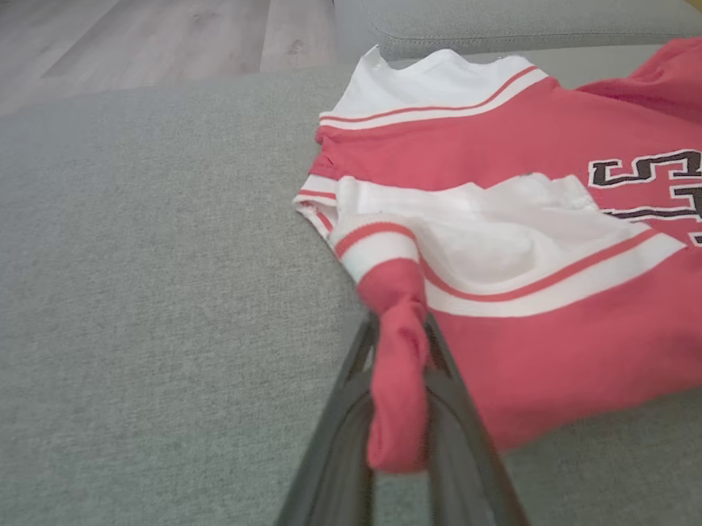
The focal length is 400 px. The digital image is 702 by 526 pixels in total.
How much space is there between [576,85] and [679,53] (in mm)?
65

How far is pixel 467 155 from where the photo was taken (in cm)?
21.7

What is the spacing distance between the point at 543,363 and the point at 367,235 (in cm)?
7.0

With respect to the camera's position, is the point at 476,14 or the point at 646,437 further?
the point at 476,14

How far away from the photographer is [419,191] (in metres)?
0.202

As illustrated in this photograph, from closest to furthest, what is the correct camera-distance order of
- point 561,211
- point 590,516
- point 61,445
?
1. point 590,516
2. point 61,445
3. point 561,211

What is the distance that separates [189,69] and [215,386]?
1375mm

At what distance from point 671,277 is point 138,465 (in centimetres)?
20.4

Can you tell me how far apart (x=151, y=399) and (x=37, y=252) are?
116 mm

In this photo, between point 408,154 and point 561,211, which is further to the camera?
point 408,154

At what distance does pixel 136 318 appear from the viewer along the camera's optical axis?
17.5cm

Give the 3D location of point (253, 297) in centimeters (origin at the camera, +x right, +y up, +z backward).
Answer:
(-4.1, -1.5, -17.4)

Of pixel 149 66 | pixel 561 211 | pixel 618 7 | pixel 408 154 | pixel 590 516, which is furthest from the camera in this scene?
pixel 149 66

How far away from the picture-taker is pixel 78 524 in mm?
127

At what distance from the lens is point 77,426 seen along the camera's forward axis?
0.147m

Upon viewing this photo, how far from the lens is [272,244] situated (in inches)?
7.61

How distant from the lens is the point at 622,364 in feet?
0.369

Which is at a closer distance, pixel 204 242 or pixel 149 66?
pixel 204 242

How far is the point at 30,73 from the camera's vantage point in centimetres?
138.2

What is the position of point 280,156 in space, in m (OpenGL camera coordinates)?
(-0.040, 0.062, -0.241)

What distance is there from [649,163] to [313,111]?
0.208 metres

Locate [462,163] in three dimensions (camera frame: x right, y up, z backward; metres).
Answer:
(0.061, 0.054, -0.213)

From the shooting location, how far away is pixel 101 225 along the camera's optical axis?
218 mm
